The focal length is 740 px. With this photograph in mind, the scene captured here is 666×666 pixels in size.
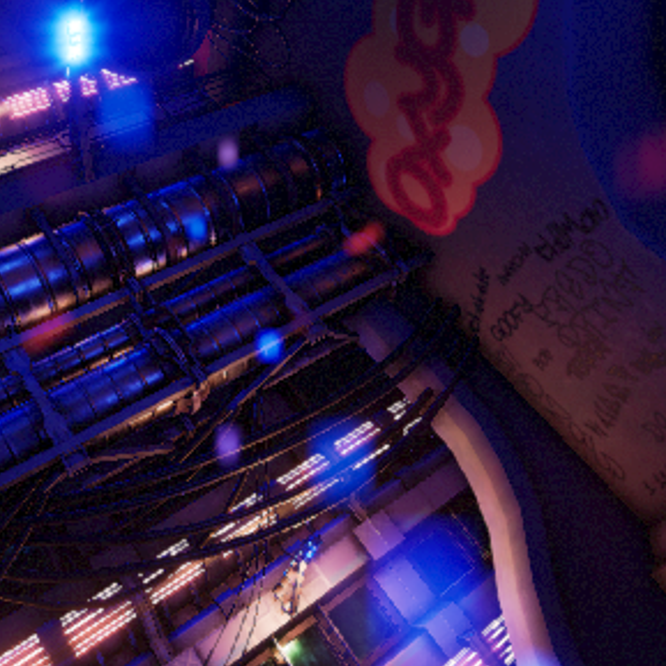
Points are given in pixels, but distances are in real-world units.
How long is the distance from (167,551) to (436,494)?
6311mm

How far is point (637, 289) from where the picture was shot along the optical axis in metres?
12.6

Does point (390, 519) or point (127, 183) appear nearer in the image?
point (127, 183)

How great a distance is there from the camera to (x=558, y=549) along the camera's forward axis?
46.2ft

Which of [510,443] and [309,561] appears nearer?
[510,443]

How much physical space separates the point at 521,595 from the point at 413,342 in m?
4.94

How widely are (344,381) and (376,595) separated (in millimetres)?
5264

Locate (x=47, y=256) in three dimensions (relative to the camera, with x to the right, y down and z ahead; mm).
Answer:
(-5195, -1387, 12667)

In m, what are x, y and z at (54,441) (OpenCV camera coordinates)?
(-4.49, 1.72, 11.42)

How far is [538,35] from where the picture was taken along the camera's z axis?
11.8 m

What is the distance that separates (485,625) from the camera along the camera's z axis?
53.2ft

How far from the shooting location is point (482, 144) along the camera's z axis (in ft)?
44.4

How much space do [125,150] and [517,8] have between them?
7549 millimetres

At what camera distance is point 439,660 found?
15.6m

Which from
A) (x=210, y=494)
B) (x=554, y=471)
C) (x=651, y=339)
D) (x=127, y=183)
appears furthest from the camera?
(x=210, y=494)

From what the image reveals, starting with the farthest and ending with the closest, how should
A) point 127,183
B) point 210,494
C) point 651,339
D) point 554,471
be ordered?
point 210,494, point 554,471, point 127,183, point 651,339

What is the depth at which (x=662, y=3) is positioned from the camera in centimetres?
1283

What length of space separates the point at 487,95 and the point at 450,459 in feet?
29.4

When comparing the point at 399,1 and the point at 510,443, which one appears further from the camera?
the point at 510,443

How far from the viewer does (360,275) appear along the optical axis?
1541 cm

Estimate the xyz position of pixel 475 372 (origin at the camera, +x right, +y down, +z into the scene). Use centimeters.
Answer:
(279, 73, 1575)

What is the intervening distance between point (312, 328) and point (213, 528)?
402cm

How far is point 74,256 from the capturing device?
12897 mm
